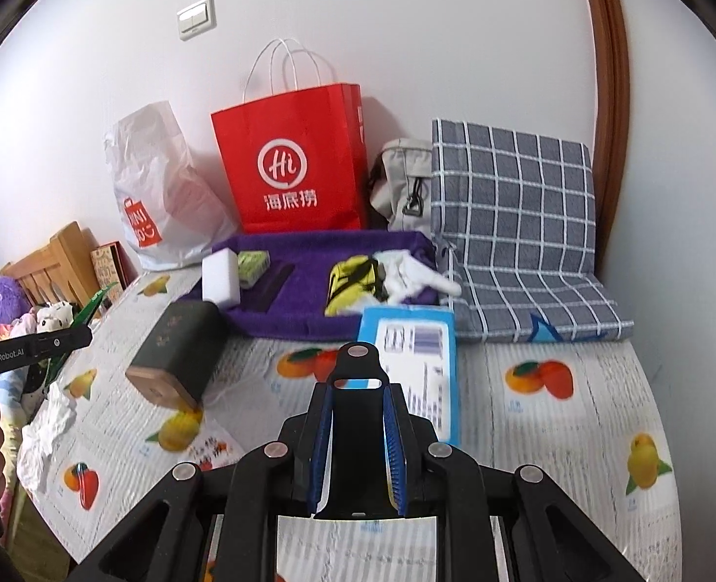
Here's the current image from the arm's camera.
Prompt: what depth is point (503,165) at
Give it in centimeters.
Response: 36.4 cm.

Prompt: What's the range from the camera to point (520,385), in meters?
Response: Roughly 0.266 m.

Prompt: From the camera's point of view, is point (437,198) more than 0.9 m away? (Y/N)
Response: N

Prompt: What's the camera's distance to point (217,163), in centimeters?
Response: The depth is 56.9 cm.

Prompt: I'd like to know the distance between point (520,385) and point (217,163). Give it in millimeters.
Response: It comes to 674 mm.

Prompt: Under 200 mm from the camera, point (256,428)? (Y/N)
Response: N

